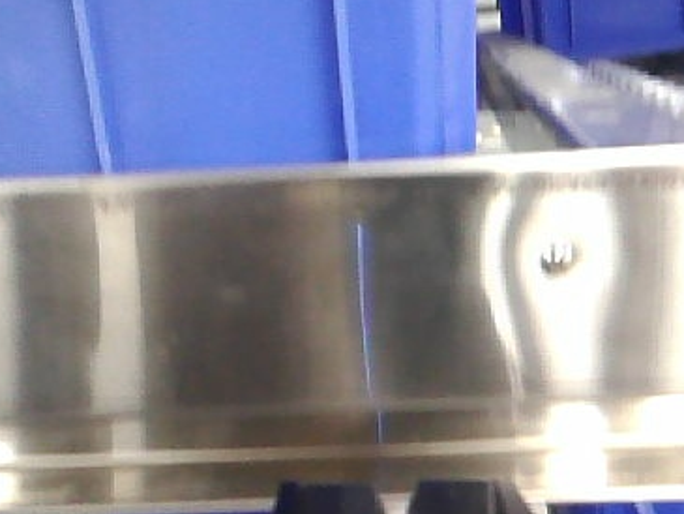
The camera is separated from the spot at (x=533, y=212) by 23.9 cm.
The camera sees the spot at (x=460, y=184) at a depth of 23.7 cm.
As the crow flies, the spot at (x=533, y=212) to the spot at (x=463, y=492) is 14.1 cm.
Of the spot at (x=143, y=381) and the spot at (x=463, y=492), the one sitting further away is the spot at (x=143, y=381).
The spot at (x=238, y=344) lies at roughly 25.6 cm from the camera.
From the spot at (x=460, y=184) to the spot at (x=143, y=381) it is 10.5 cm.
